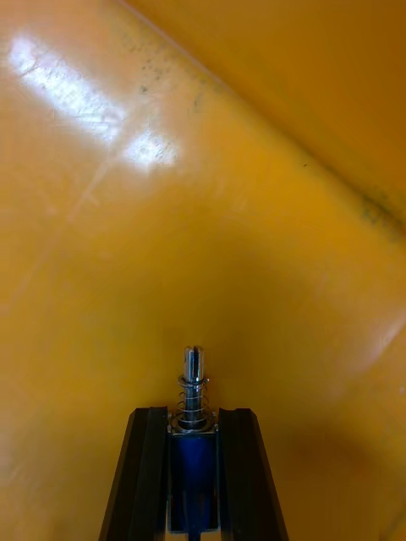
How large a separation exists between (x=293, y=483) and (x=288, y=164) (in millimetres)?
106

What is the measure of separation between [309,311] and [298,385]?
2.5cm

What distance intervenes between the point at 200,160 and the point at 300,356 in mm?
70

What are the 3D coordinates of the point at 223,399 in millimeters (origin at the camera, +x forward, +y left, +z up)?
(107, -9, -44)

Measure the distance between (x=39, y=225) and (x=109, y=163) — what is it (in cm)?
2.7

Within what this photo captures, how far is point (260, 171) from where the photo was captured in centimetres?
10.0

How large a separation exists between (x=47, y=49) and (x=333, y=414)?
14.3 cm

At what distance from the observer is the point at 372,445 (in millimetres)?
113

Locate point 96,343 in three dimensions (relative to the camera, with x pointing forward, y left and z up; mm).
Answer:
(102, 30, -25)

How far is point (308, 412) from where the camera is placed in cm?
11.0

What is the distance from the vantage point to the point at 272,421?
109 millimetres

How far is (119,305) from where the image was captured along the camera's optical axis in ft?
0.332

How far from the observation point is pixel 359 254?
0.347 ft

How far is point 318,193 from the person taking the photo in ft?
0.337

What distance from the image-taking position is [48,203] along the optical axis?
0.316 feet

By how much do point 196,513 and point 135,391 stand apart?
3.7 centimetres

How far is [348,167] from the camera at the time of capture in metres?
0.098

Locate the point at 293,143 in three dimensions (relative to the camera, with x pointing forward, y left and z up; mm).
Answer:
(100, -30, 36)
